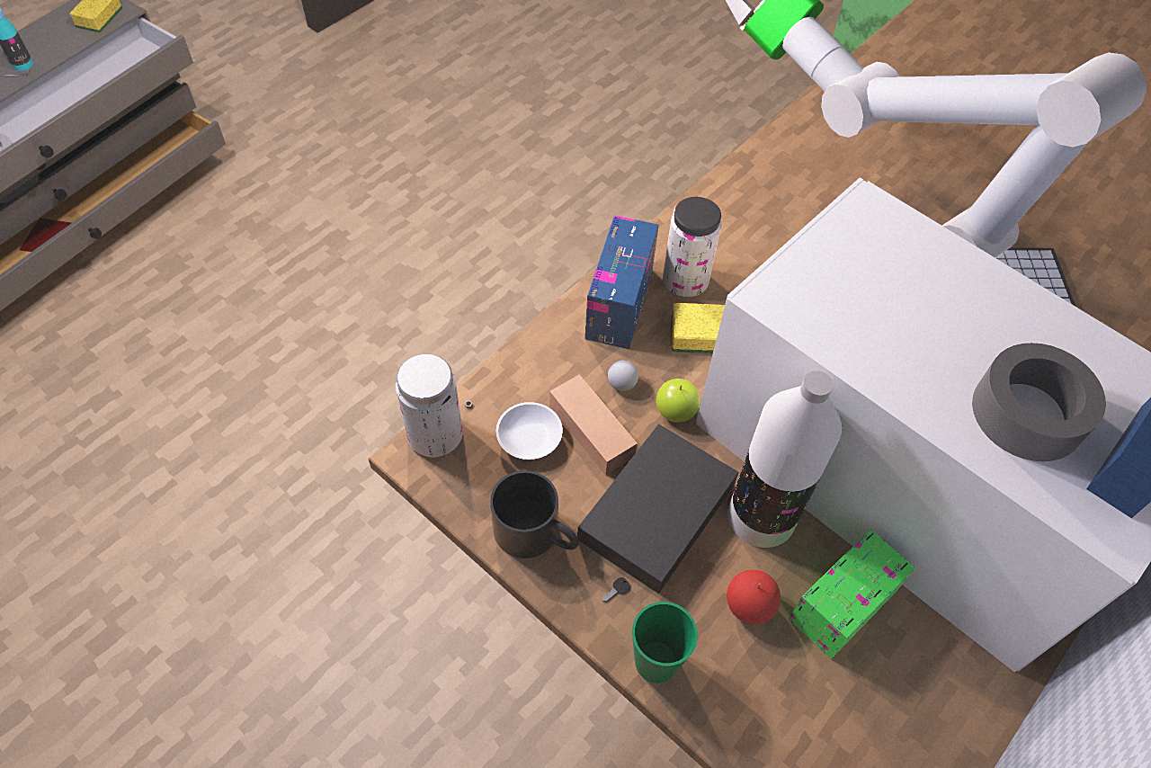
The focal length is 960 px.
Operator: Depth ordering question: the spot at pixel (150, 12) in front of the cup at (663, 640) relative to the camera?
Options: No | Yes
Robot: No
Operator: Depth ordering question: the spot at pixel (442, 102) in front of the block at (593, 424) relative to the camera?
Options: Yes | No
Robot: No
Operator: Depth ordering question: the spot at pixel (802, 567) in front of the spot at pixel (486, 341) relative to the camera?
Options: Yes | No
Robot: Yes
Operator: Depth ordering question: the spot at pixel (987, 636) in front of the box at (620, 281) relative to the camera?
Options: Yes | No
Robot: Yes
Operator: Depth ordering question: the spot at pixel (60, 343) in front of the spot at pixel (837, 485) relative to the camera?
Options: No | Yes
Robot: No
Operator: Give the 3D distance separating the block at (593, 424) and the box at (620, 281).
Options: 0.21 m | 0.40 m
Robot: 0.21 m
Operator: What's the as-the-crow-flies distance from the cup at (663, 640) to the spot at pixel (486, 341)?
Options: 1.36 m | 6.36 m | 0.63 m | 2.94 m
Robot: 1.36 m
